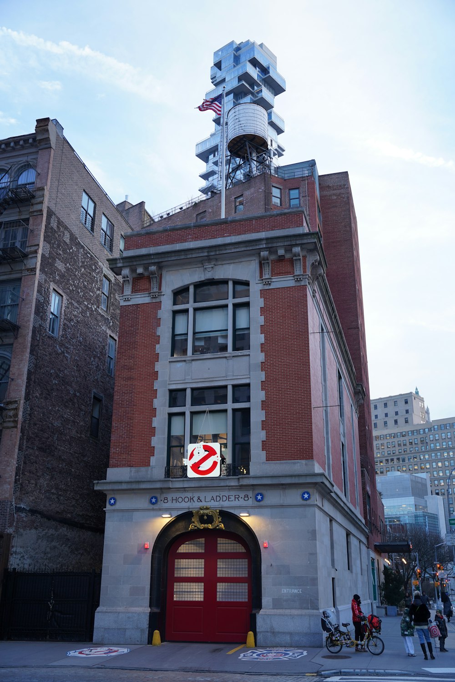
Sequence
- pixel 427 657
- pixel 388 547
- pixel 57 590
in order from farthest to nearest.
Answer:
pixel 388 547, pixel 57 590, pixel 427 657

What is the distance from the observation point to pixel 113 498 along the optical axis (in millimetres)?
22922

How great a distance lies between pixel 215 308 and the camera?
2495cm

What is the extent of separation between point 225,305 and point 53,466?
1198 cm

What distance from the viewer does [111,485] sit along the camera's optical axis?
22.8 metres

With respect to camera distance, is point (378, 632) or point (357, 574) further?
point (357, 574)

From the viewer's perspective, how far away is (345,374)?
40562 millimetres

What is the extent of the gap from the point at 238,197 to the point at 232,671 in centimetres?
6285

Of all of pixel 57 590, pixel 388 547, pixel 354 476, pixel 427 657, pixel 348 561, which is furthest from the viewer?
pixel 388 547

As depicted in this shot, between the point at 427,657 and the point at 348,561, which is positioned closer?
the point at 427,657

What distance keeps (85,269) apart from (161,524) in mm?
17310

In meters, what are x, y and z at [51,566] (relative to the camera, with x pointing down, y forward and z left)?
(10.32, 28.16, 8.05)

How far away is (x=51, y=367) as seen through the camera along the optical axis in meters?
30.1

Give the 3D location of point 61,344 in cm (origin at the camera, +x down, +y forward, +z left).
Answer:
(20, 3133, 844)

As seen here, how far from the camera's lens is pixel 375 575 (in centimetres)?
5297

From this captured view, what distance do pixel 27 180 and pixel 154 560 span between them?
2062 cm

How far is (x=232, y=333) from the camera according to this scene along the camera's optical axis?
24.1 metres

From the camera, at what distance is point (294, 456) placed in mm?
21641

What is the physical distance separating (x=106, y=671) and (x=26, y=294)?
59.7 ft

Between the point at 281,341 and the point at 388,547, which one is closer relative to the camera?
the point at 281,341

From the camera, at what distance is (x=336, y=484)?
2894 cm

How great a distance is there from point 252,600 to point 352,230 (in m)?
55.6

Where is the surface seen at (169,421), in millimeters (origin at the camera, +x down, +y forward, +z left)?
(3115, 23734, 2238)
